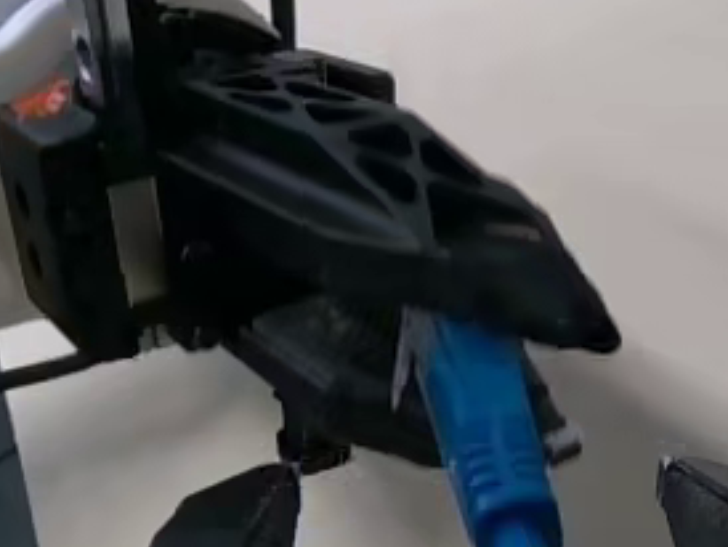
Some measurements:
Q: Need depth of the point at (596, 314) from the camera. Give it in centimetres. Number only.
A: 11.5
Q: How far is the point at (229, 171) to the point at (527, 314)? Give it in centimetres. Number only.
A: 5.5
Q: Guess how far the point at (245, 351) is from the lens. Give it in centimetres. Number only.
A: 17.0
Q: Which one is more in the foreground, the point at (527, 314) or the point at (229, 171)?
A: point at (527, 314)
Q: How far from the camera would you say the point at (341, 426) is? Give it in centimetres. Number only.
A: 14.6
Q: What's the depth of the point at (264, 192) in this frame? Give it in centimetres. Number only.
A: 14.4
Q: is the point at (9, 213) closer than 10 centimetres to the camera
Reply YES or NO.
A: NO
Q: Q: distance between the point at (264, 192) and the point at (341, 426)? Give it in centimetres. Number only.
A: 3.4
